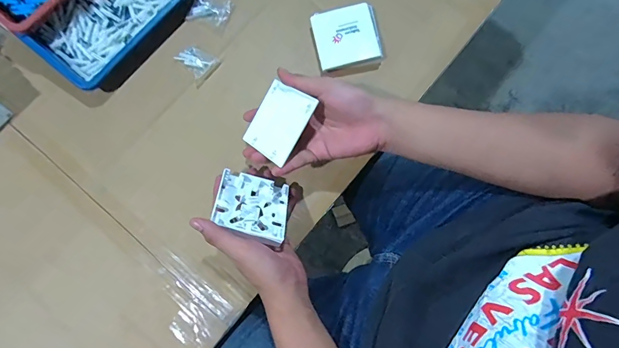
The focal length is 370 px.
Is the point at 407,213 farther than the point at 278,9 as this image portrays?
No

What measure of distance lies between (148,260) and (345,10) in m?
0.430

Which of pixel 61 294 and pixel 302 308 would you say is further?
pixel 61 294

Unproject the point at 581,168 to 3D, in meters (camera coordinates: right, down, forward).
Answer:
(0.274, -0.005, 0.371)

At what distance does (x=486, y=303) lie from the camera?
29.0 centimetres

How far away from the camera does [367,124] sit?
16.23 inches

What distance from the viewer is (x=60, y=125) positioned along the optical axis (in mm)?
514

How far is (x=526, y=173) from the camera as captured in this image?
15.29 inches

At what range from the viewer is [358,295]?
16.59 inches

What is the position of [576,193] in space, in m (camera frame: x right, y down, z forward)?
(0.279, 0.020, 0.384)

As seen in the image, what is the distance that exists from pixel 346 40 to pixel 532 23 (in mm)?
1274

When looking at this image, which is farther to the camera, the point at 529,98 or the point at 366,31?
the point at 529,98

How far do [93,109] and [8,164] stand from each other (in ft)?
0.439

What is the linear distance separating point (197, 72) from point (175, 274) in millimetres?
280

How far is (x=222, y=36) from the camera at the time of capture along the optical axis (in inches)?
21.77

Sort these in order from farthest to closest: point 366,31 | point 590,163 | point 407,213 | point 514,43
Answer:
1. point 514,43
2. point 366,31
3. point 407,213
4. point 590,163

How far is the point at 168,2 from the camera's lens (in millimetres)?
533

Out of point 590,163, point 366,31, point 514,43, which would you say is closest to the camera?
point 590,163

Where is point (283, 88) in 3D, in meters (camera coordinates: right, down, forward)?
(-0.031, -0.103, 0.444)

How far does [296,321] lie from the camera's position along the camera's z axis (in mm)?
378

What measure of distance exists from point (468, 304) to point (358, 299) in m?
0.137

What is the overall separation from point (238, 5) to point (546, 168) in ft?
1.479

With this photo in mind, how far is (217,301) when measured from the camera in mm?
472
